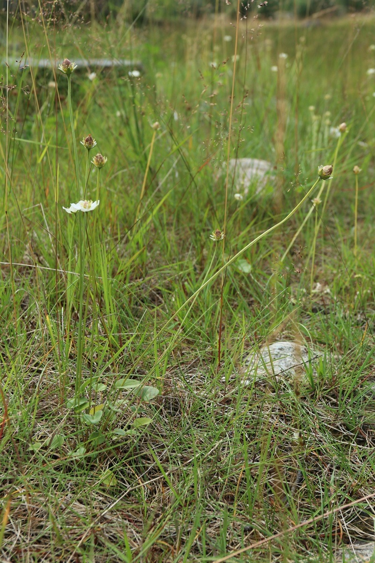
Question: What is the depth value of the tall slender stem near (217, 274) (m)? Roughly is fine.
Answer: 0.50 m

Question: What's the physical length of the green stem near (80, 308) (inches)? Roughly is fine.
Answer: 6 in

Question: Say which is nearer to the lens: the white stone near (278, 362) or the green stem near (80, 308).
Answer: The green stem

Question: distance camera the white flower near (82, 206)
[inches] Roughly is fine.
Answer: 19 in

